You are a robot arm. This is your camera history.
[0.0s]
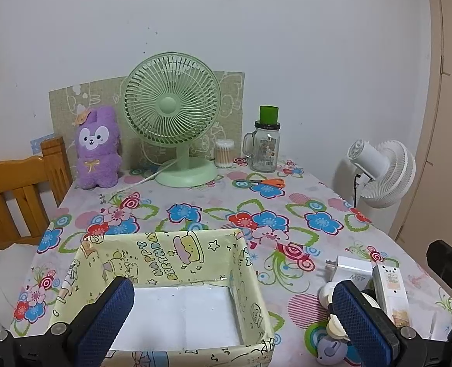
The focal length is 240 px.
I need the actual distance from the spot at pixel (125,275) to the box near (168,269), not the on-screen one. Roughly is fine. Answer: 6 cm
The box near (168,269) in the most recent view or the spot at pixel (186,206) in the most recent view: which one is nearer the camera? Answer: the box near (168,269) in the most recent view
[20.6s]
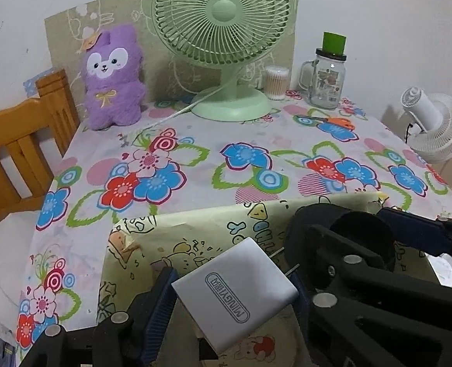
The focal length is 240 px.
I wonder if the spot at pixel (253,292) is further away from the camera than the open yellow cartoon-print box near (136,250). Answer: no
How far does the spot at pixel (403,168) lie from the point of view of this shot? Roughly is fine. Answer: 35 cm
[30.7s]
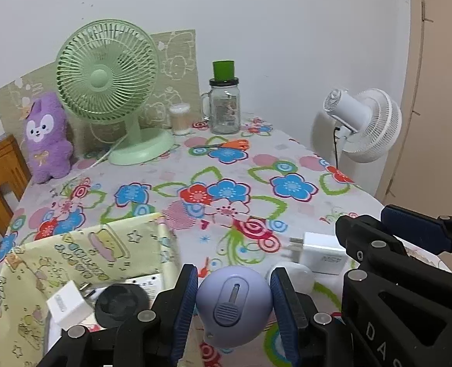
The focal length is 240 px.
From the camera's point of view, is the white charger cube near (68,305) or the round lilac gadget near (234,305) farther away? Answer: the white charger cube
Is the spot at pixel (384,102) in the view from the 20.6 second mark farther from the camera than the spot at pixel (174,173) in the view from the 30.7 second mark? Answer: yes
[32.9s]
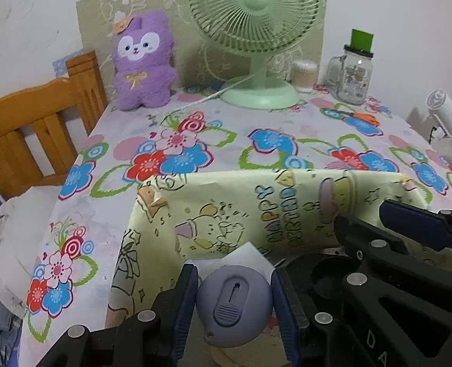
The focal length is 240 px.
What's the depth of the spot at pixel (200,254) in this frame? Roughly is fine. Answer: 19 cm
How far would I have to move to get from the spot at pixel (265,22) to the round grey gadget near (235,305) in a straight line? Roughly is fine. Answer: 37 cm
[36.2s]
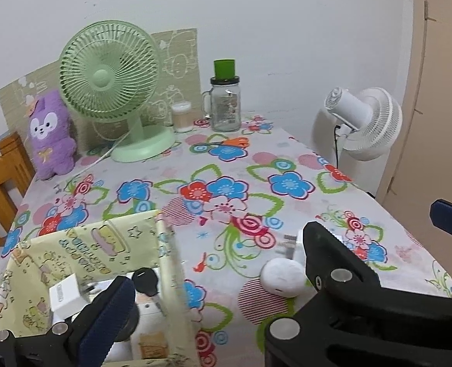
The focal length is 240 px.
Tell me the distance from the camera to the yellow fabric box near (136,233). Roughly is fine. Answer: 23 cm
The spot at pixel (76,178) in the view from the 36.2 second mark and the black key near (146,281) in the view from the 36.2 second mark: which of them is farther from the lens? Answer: the spot at pixel (76,178) in the view from the 36.2 second mark
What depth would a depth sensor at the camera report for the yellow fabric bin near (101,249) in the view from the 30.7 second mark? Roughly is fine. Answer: 21 cm
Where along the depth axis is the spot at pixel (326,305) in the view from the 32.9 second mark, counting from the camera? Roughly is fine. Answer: 14 cm
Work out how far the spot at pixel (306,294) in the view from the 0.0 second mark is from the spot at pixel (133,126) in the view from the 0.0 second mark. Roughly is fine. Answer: 48 cm
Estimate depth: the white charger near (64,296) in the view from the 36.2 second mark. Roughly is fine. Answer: 20 cm
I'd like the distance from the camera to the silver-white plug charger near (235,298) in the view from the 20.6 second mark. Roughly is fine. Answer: 9 cm
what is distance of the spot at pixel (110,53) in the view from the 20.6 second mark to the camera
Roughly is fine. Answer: 38 cm
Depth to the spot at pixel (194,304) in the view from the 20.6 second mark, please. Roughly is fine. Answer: 9 cm
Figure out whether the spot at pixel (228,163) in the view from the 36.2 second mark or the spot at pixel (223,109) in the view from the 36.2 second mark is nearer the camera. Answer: the spot at pixel (228,163) in the view from the 36.2 second mark
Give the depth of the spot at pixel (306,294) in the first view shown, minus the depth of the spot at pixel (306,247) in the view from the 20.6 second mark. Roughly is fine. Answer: 18 cm
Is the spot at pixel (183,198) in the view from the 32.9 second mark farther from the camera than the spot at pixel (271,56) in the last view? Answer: no
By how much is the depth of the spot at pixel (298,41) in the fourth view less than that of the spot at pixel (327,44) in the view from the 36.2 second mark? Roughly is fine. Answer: 37 cm
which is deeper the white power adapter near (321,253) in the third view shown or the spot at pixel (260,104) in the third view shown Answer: the spot at pixel (260,104) in the third view shown
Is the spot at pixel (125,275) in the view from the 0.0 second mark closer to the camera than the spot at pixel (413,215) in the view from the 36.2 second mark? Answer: yes
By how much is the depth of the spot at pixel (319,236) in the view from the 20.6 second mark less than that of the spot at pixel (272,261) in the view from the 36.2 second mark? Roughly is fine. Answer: 16 cm
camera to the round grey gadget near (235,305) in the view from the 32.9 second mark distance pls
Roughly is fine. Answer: 10 cm
